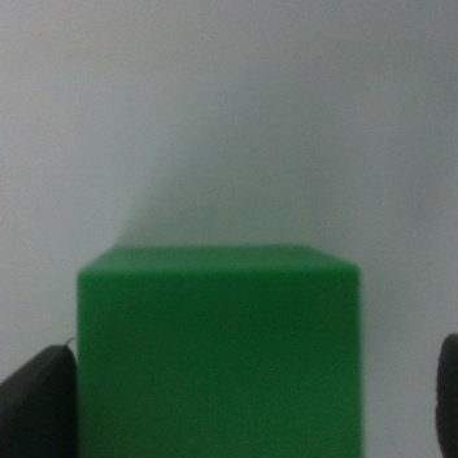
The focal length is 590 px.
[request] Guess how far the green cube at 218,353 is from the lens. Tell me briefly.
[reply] Roughly 4.3 in.
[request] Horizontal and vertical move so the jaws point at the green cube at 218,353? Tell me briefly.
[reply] Go 0.3 in to the left and 0.4 in up.
